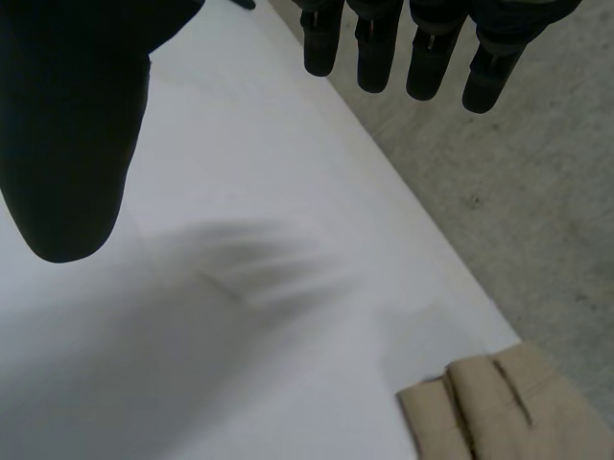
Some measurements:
Query: If you measured from the camera, would point (x=563, y=318) or point (x=185, y=393) be closer?
Result: Point (x=185, y=393), by the look of it.
Query: I'd like to know which is nearer the camera: point (x=367, y=100) or point (x=520, y=404).
Result: The closer one is point (x=520, y=404).
Query: Which is farther away in this picture, point (x=291, y=33) or point (x=274, y=57)?
Result: Probably point (x=291, y=33).
Query: How far does point (x=598, y=302) lie from the point of view of this shot in centimetres?
Result: Approximately 52.9 cm.
Query: I'd like to know the distance between point (x=520, y=404) and point (x=291, y=33). Measure in centimetres.
Result: Straight line: 77.9 cm.
Query: How far would I have to move to get from point (x=563, y=318) to point (x=367, y=100) in a straight line in centimetres?
Result: I'd say 48.8 cm.
